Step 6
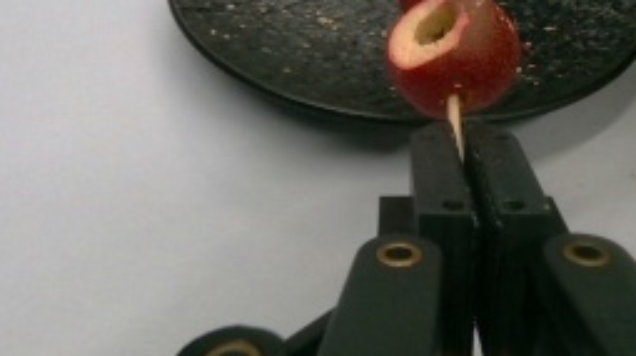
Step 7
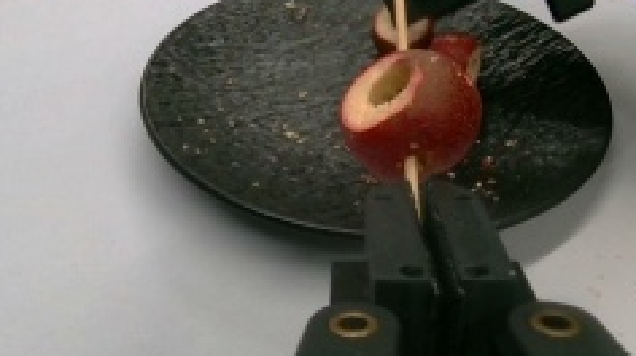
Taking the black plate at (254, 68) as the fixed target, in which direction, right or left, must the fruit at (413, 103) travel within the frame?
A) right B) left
B)
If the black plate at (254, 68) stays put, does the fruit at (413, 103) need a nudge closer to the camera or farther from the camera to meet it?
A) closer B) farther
B)
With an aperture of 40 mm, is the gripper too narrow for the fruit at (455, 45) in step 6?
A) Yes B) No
B)
